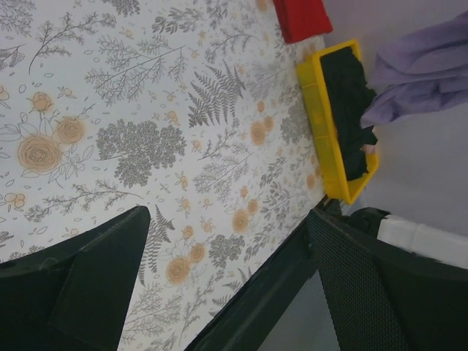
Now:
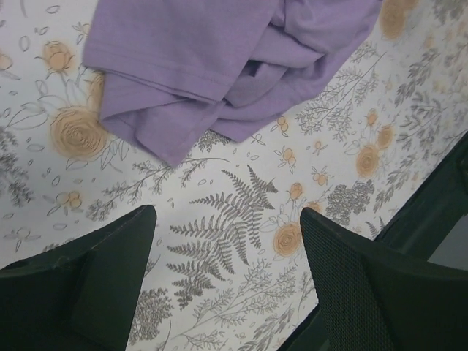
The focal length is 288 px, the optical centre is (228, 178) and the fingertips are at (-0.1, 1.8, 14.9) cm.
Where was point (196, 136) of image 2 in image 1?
[123, 176]
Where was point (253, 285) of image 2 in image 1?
[145, 306]
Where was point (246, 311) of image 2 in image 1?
[136, 330]
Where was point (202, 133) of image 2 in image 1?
[128, 175]
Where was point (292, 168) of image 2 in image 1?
[187, 214]
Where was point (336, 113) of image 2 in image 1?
[220, 183]
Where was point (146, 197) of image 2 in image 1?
[76, 211]
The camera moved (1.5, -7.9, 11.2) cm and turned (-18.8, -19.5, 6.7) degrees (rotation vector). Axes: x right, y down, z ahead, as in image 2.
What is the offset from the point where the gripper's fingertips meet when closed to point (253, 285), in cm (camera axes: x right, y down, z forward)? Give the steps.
In image 1: (145, 306)
Lens distortion: small
Corrected for the turn = (145, 306) rotated by (18.8, 19.5, -6.7) degrees = (257, 204)
Shift in y = 204 − 285 = -81 px
Pixels from centre = 204 − 178 = 26 px
Depth = (focal length × move down − pixels from centre × move ahead) / shift = (288 × (-7.9) − 26 × 11.2) / (-81) = (-2275.2 − 291.2) / (-81) = -2566.4 / (-81) = 31.7 cm
Right of the camera = (x − centre x) × depth / focal length = (253 − 228) × 31.7 / 288 = 2.8 cm
Down from the camera = (y − centre y) × depth / focal length = (285 − 178) × 31.7 / 288 = 11.8 cm
Offset = (right, down, depth) − fingertips = (2.8, 11.8, 31.7) − (-0.1, 1.8, 14.9) = (2.9, 10.0, 16.8) cm
Between the fingers? no
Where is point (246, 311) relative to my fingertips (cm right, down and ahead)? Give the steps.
In image 1: (136, 330)
Lens distortion: small
Corrected for the turn = (136, 330) rotated by (18.8, 19.5, -6.7) degrees = (252, 223)
Shift in y = 223 − 311 = -88 px
Pixels from centre = 223 − 178 = 45 px
Depth = (focal length × move down − pixels from centre × move ahead) / shift = (288 × (-7.9) − 45 × 11.2) / (-88) = (-2275.2 − 504) / (-88) = -2779.2 / (-88) = 31.6 cm
Right of the camera ≈ 2.1 cm
Down from the camera ≈ 14.7 cm
Offset = (right, down, depth) − fingertips = (2.1, 14.7, 31.6) − (-0.1, 1.8, 14.9) = (2.2, 12.9, 16.7) cm
Between the fingers? no
